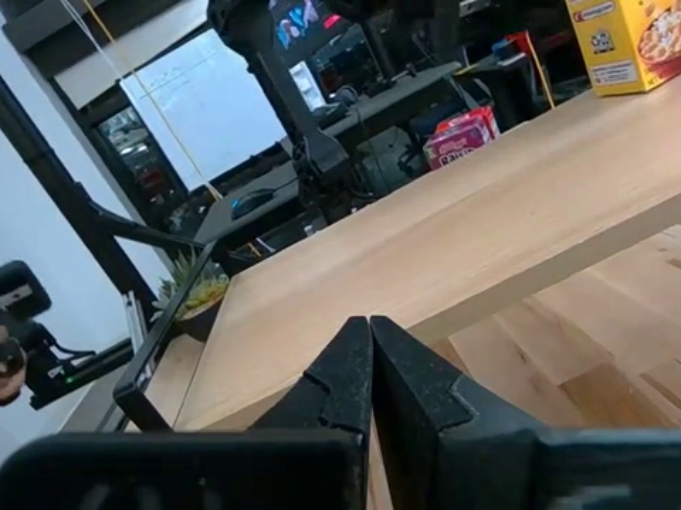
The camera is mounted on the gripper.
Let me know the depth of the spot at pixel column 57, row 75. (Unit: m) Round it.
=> 3.16 m
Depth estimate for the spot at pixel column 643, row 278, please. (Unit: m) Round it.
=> 0.36 m
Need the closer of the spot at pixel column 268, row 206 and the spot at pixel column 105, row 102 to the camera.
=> the spot at pixel column 268, row 206
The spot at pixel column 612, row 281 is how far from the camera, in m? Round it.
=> 0.38 m
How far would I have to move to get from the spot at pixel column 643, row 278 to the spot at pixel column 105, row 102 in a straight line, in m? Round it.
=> 3.53 m
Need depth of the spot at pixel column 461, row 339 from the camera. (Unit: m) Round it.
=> 0.41 m
